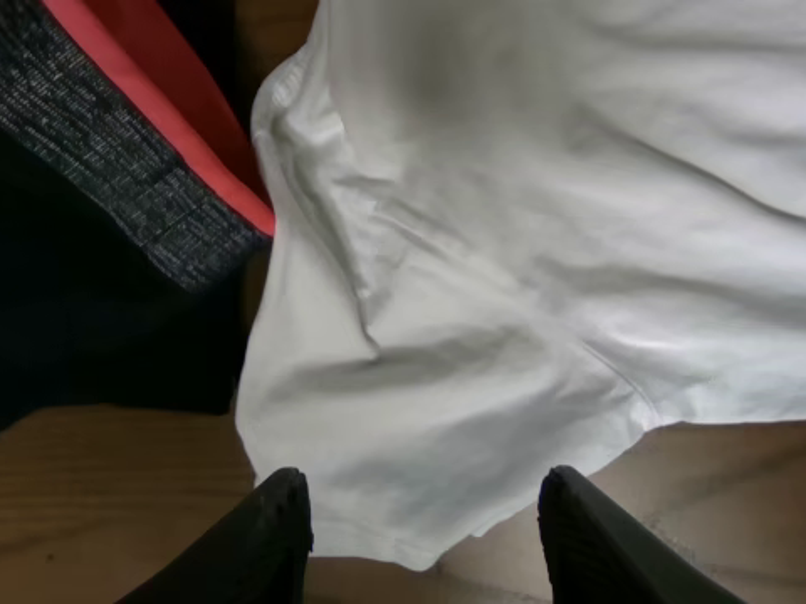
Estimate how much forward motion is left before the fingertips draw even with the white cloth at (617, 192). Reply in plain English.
0.153 m in the pointing direction.
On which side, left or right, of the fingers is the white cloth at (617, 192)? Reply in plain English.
Right.
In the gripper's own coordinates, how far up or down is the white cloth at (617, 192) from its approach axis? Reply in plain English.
Shift 0.014 m up to line up.
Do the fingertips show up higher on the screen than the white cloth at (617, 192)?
No.
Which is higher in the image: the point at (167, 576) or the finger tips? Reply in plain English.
The finger tips are higher in the image.
